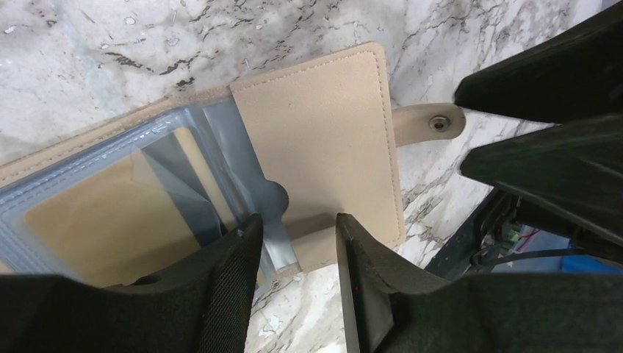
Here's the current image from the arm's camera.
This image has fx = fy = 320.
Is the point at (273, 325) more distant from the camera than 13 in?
no
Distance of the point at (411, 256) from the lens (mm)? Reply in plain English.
From the viewpoint of this photo, the point at (411, 256) is 272 mm away.
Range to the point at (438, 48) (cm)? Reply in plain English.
Seen from the camera, the point at (438, 48) lies at a depth of 22.1 cm.
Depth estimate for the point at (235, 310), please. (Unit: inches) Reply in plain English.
In this image, the depth of the point at (235, 310) is roughly 3.7 in.
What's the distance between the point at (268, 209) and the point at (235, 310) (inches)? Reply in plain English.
The point at (268, 209) and the point at (235, 310) are 2.2 in apart.
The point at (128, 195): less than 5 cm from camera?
no
